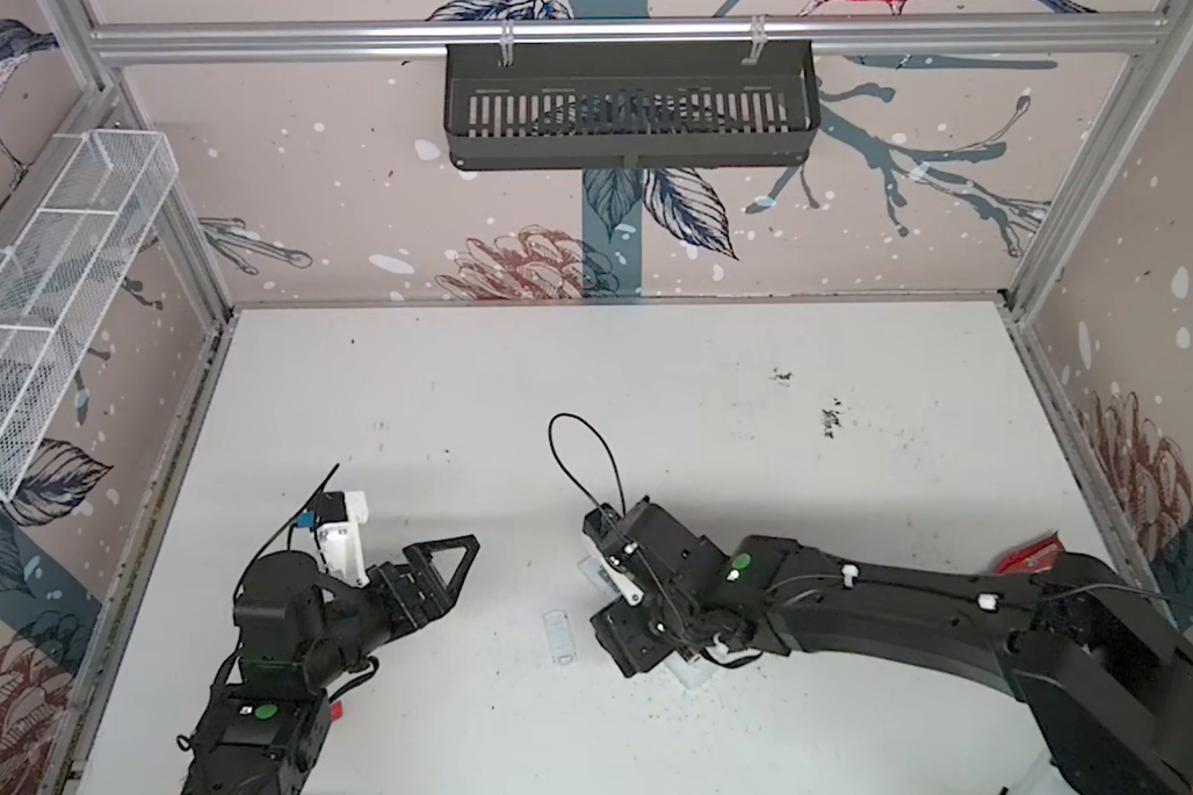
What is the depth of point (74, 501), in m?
0.957
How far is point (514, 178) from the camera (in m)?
1.152
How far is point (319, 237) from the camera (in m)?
1.222
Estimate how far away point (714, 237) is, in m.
1.225
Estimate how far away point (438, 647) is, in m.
0.921
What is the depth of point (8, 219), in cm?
83.3
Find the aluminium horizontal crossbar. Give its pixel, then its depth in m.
(107, 43), 0.964 m
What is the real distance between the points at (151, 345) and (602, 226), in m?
0.647
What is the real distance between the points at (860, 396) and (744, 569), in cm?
56.0
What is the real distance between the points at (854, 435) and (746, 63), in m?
0.484
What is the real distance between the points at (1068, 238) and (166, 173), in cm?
116.2
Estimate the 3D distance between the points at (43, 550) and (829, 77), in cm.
104.5
